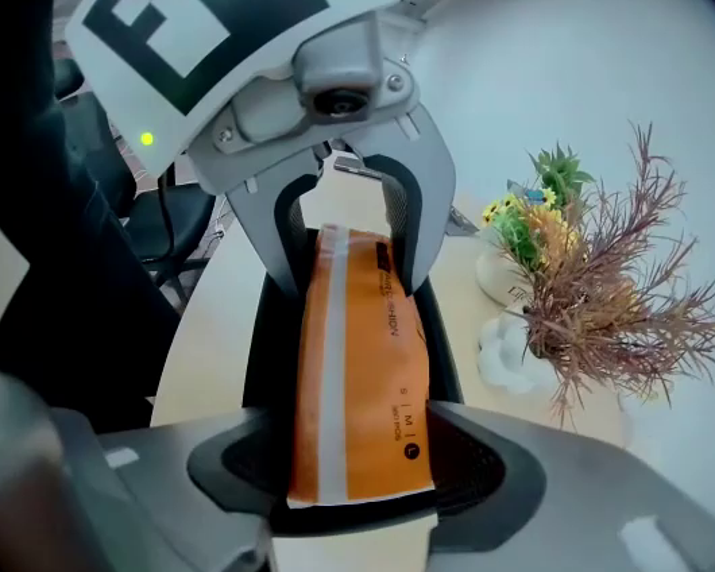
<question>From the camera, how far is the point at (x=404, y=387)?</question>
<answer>0.086m</answer>
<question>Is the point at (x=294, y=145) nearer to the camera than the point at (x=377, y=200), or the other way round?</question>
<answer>the point at (x=294, y=145)</answer>
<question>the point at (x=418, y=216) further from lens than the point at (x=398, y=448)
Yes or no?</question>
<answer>yes</answer>
